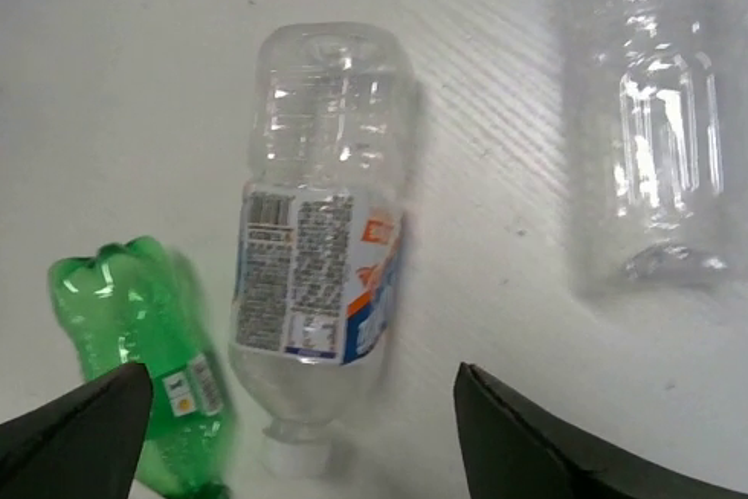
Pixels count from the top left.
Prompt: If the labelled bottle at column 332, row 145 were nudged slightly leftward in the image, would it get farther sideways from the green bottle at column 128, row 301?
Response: No

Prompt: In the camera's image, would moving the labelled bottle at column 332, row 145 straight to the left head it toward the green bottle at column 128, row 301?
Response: Yes

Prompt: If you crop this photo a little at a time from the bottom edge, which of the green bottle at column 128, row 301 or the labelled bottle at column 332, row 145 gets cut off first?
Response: The green bottle

